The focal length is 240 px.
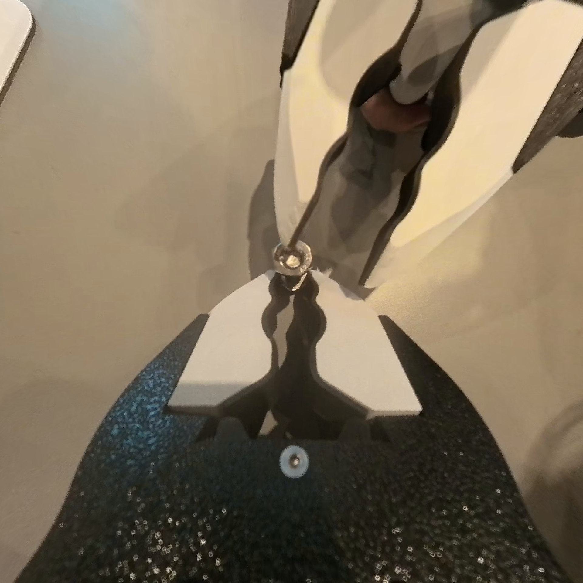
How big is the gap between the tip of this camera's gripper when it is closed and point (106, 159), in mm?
151

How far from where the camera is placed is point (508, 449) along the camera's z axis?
0.128 meters

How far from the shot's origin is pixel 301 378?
0.137 m

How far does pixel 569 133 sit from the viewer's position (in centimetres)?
16.8

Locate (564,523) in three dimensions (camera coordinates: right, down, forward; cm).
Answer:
(13.5, 11.4, 12.1)

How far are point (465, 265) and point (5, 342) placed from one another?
0.275m

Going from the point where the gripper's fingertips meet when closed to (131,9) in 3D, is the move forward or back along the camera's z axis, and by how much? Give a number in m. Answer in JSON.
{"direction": "forward", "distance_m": 0.048}

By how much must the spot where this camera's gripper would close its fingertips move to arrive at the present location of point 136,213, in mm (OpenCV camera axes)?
(-100, -42, 14)

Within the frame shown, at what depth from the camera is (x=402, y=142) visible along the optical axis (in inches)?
6.54

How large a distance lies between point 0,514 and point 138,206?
178 millimetres

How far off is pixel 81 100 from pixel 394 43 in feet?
0.713

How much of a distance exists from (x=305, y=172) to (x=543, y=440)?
0.591ft

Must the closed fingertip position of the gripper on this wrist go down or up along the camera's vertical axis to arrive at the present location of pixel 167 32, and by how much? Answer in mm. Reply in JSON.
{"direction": "up", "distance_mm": 190}

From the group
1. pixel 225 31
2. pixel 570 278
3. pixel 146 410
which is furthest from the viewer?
pixel 225 31

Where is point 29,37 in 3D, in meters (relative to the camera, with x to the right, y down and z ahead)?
(-0.200, -0.195, 0.187)

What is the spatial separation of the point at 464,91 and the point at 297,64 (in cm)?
5.0

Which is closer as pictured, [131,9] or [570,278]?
[570,278]

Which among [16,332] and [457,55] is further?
[16,332]

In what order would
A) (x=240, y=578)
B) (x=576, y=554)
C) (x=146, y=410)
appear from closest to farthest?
(x=240, y=578) → (x=146, y=410) → (x=576, y=554)

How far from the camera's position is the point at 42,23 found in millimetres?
190

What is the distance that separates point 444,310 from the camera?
143 mm

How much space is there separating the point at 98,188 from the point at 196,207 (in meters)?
0.067

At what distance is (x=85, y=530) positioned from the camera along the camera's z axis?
4.3cm

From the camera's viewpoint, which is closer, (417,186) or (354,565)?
(354,565)

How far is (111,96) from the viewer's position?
0.577 ft

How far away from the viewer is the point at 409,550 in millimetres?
39

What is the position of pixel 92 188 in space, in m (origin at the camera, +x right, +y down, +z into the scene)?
(-0.131, -0.068, 0.161)
